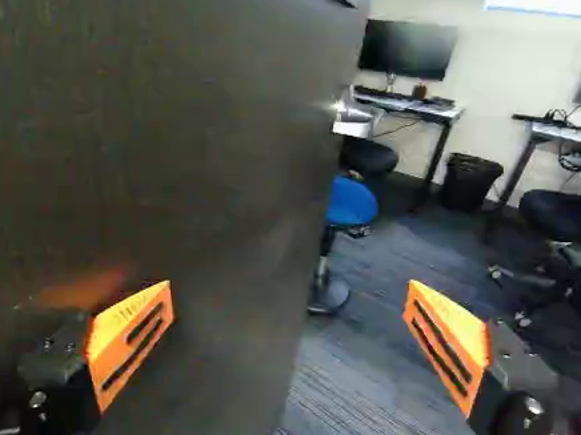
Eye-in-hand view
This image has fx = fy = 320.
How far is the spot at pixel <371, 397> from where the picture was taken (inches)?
The depth is 45.5 inches.
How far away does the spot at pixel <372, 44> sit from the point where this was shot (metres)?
Its depth is about 2.567 metres.
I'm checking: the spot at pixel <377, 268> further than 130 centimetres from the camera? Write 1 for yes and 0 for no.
1
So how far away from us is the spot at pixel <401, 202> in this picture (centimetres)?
The spot at pixel <401, 202> sits about 263.9 centimetres away.
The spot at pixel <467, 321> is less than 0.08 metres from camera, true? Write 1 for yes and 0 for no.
0
